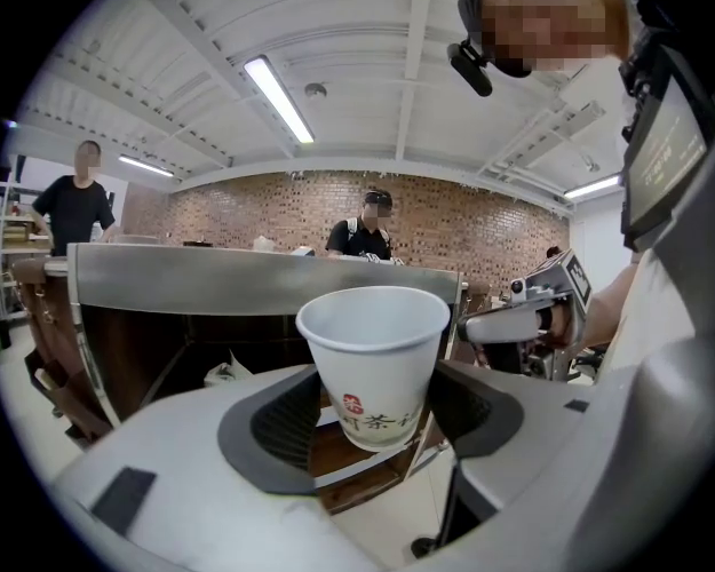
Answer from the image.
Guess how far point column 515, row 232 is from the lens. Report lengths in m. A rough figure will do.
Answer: About 2.06 meters from the camera.
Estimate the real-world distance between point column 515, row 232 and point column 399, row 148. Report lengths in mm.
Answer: Around 2196 millimeters.
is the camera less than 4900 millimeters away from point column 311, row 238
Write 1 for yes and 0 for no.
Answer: 1
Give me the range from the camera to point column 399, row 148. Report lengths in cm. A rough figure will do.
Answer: 189 centimeters from the camera.
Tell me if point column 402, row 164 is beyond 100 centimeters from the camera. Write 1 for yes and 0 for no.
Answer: 1
